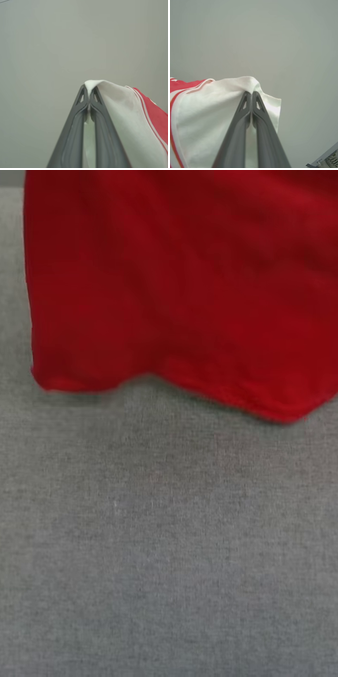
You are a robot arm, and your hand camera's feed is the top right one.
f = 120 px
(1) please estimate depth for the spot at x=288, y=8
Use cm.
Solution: about 32.6cm
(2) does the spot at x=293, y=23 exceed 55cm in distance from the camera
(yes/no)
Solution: no
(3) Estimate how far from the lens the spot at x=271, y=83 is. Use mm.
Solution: about 447mm
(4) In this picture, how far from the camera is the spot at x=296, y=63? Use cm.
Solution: about 39.9cm
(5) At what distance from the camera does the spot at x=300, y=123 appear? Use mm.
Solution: about 495mm
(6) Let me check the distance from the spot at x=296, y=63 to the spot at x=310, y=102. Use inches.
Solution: about 6.6in
